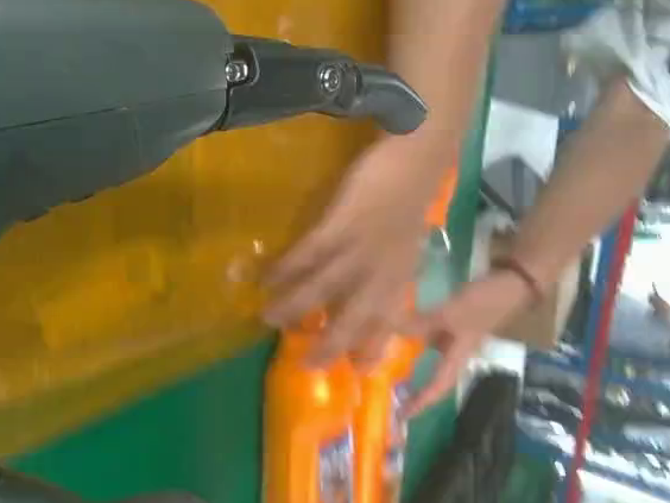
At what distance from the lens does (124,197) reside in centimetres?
27.4

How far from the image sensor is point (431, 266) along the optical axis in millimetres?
709

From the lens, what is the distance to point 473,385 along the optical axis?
933 mm

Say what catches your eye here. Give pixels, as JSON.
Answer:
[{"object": "sheet", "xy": [153, 256]}]

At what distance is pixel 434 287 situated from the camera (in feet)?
2.393
